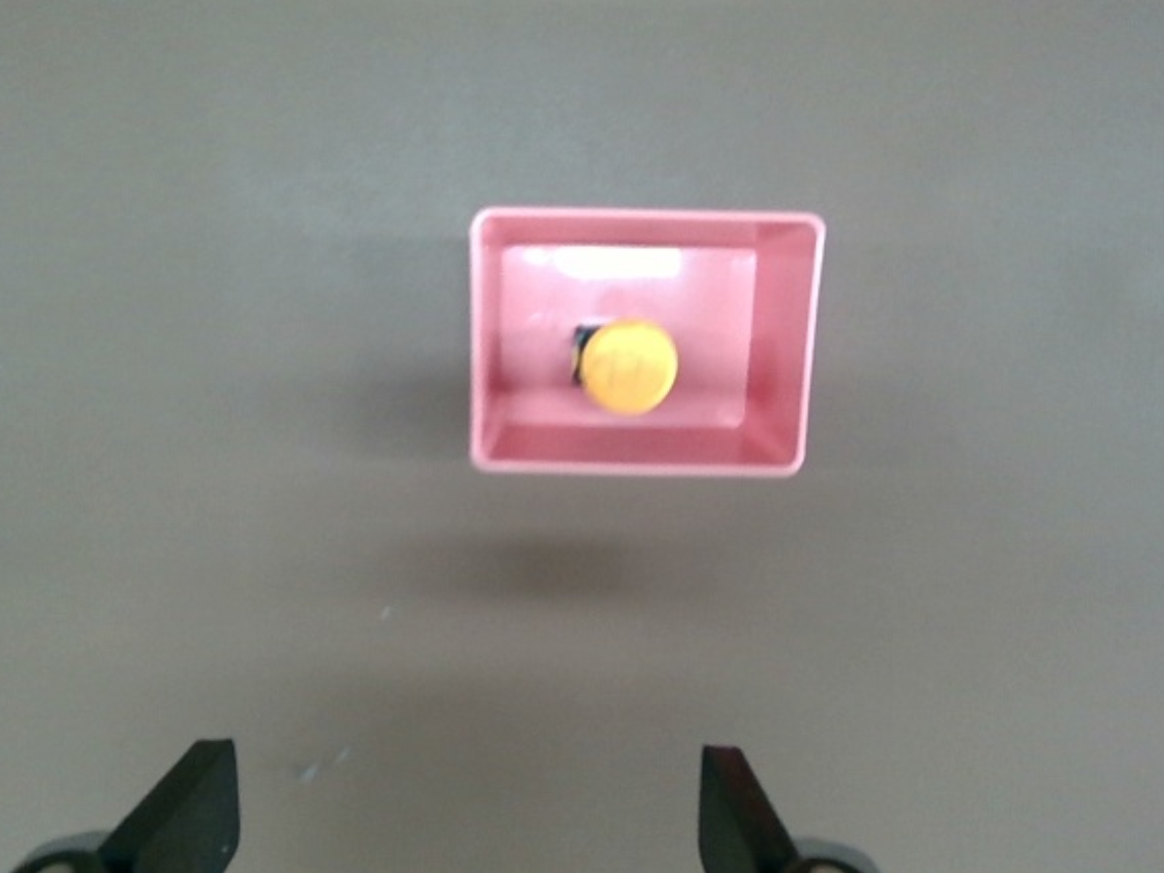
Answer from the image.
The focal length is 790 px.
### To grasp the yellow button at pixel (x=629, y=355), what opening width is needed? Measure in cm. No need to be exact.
about 4cm

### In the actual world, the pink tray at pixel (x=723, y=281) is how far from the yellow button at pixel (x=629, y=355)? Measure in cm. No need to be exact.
about 10cm

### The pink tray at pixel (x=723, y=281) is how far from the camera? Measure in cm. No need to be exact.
about 39cm

